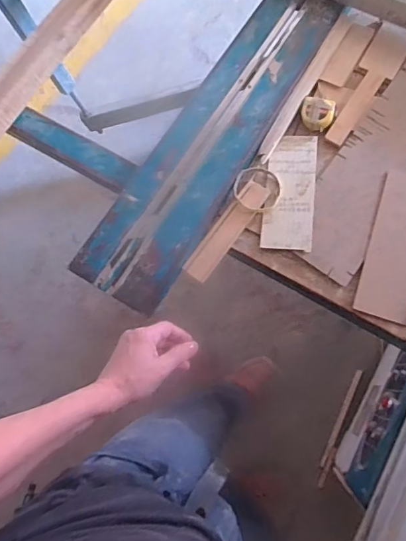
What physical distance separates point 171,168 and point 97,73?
1.184 meters

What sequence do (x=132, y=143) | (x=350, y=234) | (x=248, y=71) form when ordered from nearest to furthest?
(x=350, y=234)
(x=248, y=71)
(x=132, y=143)

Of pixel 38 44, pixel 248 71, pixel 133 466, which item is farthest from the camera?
pixel 38 44

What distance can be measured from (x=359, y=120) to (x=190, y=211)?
13.06 inches

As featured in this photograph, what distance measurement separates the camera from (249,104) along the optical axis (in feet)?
2.372

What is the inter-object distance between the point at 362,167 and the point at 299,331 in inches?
30.39

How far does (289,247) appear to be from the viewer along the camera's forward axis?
26.58 inches

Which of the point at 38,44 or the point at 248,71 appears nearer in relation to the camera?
the point at 248,71

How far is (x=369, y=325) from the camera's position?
661 mm

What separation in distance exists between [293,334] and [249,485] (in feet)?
1.419

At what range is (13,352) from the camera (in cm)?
151.9

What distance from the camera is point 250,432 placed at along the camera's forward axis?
1317 millimetres

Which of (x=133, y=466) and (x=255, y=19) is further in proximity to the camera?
(x=255, y=19)

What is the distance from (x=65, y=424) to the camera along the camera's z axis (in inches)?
19.67

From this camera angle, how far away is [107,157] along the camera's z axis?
76.2 centimetres

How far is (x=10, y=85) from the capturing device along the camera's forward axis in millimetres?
797

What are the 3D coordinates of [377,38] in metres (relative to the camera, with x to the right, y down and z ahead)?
(0.323, -0.433, 0.746)

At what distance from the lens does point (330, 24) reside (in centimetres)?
74.2

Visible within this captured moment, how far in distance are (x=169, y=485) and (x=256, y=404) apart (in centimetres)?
80.3

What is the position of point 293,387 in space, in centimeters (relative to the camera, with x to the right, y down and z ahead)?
(28.1, 35.5, 135.7)

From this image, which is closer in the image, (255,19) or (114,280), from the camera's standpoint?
(114,280)

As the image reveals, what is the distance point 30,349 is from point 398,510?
4.061 feet

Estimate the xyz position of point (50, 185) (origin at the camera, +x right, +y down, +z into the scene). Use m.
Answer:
(-0.486, -0.282, 1.502)
